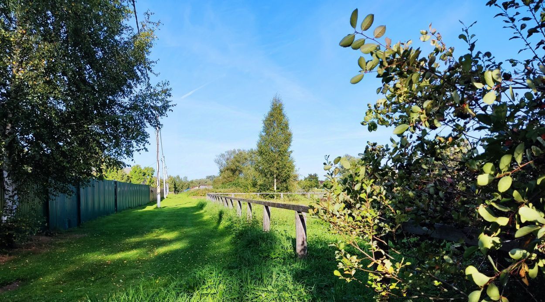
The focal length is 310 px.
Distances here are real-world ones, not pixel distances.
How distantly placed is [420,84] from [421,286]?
97 cm

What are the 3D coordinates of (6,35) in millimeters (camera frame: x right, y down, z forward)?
(-5546, -2421, 6445)

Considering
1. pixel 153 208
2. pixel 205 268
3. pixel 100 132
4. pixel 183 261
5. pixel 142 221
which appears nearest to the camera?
pixel 205 268

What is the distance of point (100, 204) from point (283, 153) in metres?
17.3

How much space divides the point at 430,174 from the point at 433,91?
0.49 meters

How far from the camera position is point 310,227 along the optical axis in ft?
25.6

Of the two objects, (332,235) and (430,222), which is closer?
(430,222)

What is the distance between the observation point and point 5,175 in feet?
23.7

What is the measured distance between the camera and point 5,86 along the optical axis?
268 inches

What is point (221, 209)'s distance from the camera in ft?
39.0

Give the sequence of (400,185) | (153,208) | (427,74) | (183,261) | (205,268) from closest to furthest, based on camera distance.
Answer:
(427,74) < (400,185) < (205,268) < (183,261) < (153,208)

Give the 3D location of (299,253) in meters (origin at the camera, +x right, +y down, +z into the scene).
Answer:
(0.40, 1.50, 4.53)

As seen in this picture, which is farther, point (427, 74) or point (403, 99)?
point (403, 99)

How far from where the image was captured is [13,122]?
6668 mm

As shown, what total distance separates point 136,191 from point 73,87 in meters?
20.1

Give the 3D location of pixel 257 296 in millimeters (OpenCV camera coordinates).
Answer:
(-163, 1624, 3445)

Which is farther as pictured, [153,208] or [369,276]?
[153,208]

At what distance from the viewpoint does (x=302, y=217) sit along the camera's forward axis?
457 cm

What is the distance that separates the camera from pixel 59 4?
726 centimetres

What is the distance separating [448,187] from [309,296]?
7.61 ft

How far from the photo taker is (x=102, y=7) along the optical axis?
8.68 metres

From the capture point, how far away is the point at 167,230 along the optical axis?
1063 centimetres

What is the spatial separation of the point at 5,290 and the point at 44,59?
489 centimetres
